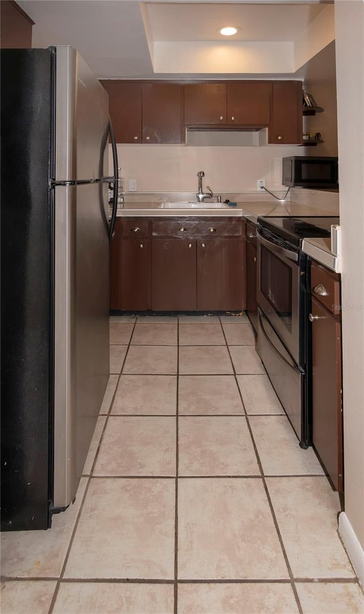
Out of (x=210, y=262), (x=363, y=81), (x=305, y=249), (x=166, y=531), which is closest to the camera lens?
(x=363, y=81)

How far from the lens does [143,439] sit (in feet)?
6.95

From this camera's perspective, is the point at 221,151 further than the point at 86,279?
Yes

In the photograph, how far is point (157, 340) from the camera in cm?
355

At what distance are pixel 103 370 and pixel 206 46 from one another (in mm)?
3260

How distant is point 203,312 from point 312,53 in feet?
7.39

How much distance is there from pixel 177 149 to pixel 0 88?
3.34 m

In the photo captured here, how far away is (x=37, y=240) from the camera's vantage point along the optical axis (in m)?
1.47

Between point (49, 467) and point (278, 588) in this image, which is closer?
point (278, 588)

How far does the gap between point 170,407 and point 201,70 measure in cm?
315

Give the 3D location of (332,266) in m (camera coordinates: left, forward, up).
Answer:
(-0.47, 1.51, 0.13)

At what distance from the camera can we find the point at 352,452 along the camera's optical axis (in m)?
1.38

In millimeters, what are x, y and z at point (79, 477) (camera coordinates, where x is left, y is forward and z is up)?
(361, 1711, -604)

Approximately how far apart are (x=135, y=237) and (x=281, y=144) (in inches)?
66.5

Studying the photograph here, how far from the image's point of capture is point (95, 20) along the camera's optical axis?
9.79 ft

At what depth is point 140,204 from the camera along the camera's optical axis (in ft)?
14.7

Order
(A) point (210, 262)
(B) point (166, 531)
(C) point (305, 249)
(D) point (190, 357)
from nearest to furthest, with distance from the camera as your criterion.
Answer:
(B) point (166, 531), (C) point (305, 249), (D) point (190, 357), (A) point (210, 262)

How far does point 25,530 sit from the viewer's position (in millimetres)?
1547

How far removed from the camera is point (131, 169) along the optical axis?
4637mm

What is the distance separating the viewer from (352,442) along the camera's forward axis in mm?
1384

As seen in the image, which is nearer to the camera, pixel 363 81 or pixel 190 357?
pixel 363 81

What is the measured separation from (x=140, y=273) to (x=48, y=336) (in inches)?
104

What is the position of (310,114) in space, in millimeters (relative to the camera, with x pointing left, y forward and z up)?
(-1164, 4395, 1748)
